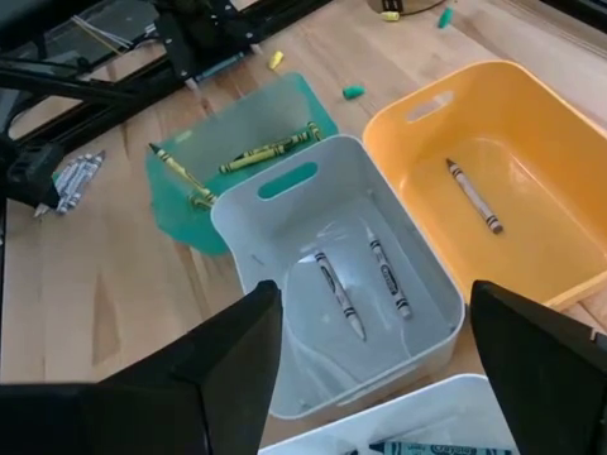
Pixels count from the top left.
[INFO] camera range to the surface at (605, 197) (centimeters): 27.8
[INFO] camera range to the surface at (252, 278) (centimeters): 35.0
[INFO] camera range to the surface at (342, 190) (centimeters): 38.5
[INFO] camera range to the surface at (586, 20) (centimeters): 41.5
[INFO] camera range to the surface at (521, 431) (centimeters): 7.8
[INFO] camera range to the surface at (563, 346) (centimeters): 6.5
